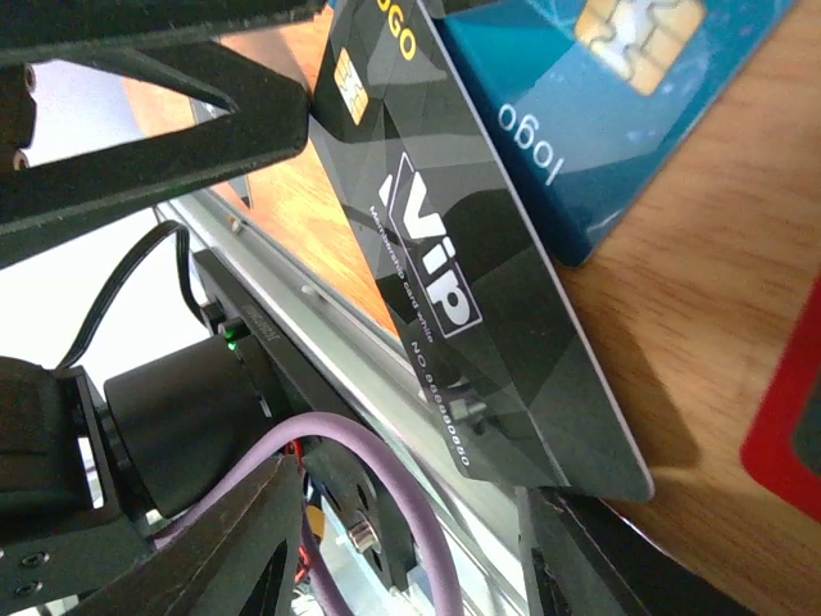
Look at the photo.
> Should a rope on the blue card located at column 588, row 90 be pulled rightwards to centre it in the frame?
no
> If you stood behind the camera looking the way it points, which hand would be on the side of the blue card located at column 588, row 90: right or left?
right
